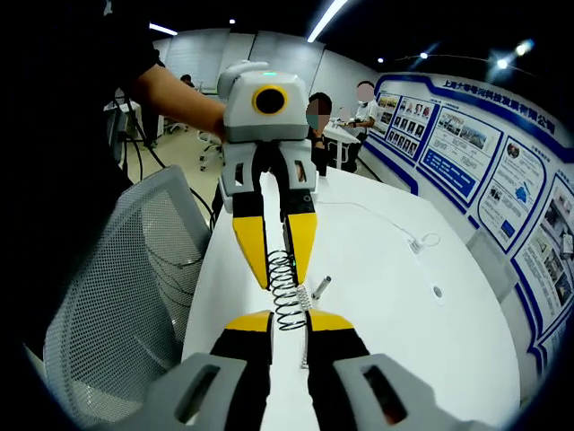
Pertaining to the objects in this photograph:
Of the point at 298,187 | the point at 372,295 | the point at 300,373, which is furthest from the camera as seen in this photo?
the point at 372,295

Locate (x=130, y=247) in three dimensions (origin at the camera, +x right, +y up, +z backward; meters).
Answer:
(-0.225, -0.035, -0.194)

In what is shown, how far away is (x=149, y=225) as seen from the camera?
9.19 inches

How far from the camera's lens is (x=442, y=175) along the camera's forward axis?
1876mm

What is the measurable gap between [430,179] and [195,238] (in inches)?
113.85

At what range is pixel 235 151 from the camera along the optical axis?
0.510ft

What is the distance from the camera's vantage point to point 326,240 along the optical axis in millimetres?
451

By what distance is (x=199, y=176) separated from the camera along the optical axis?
1.980 m

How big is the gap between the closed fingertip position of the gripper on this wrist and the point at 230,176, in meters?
0.114

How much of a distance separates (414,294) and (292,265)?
417mm

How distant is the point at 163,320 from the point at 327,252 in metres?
0.362

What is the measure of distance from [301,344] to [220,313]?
13.3cm

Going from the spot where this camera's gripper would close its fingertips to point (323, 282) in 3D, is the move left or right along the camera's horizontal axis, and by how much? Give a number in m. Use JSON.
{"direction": "right", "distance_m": 0.049}

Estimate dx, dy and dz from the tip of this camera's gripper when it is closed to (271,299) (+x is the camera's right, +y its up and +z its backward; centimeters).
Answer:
(-3.6, -6.6, -17.0)

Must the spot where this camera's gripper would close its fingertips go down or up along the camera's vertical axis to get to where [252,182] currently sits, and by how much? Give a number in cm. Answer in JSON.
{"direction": "up", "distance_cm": 9.3}

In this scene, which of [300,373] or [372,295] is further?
[372,295]

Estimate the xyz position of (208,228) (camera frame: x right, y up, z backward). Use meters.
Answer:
(-0.174, -0.013, -0.375)

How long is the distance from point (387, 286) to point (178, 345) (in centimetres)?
45.1

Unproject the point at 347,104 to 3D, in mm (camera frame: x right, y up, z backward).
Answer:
(1420, 2927, -3884)

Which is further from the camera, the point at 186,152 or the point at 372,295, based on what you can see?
the point at 186,152

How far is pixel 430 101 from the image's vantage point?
1.917m

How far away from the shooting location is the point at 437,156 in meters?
1.952

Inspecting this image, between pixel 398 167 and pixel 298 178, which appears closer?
pixel 298 178

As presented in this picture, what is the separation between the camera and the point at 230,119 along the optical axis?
5.37 inches

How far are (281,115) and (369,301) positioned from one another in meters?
0.359

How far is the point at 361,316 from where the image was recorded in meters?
0.304

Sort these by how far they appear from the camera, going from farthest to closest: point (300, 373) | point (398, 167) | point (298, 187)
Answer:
point (398, 167)
point (300, 373)
point (298, 187)
